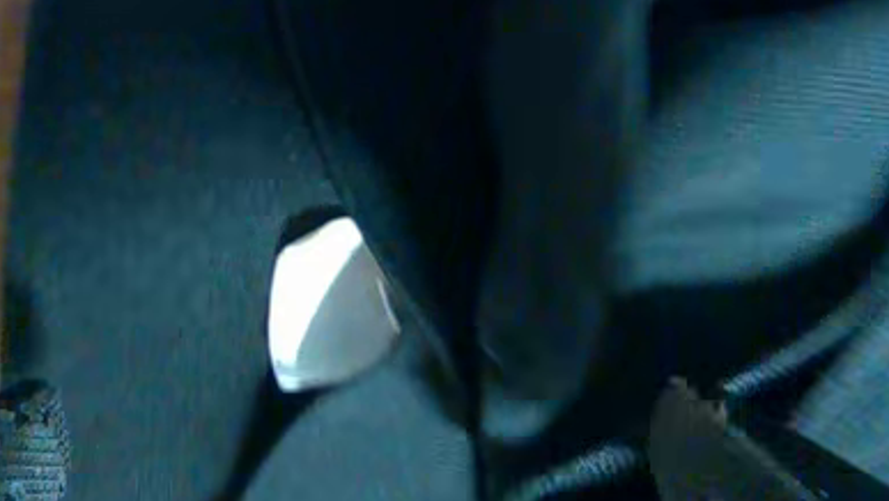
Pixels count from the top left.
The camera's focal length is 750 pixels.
### From the camera, how far is the small white tag in millimeters? Just the number.
117

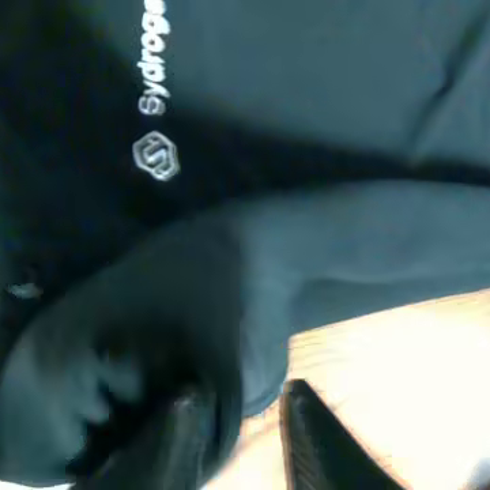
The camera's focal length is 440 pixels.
### From the camera, how far is the logo in millimeters? Just the number.
218

